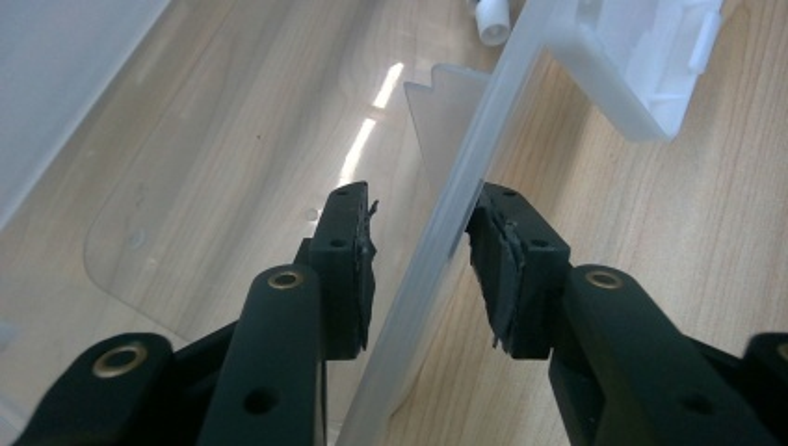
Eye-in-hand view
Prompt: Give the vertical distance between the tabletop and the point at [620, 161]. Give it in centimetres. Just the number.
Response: 0.0

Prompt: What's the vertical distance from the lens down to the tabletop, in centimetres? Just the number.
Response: 16.3

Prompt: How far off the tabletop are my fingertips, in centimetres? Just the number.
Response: 5.6

